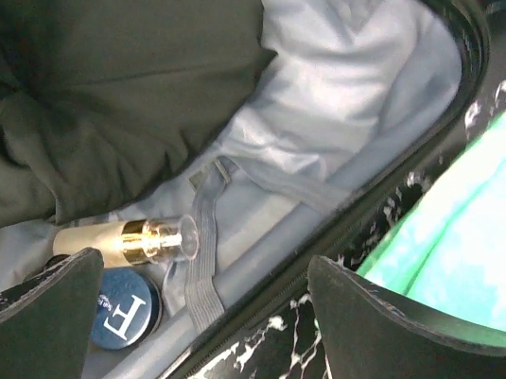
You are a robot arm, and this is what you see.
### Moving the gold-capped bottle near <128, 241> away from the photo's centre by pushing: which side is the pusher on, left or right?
right

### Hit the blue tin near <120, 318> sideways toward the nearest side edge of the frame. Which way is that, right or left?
left

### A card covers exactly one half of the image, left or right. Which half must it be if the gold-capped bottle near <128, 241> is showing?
right

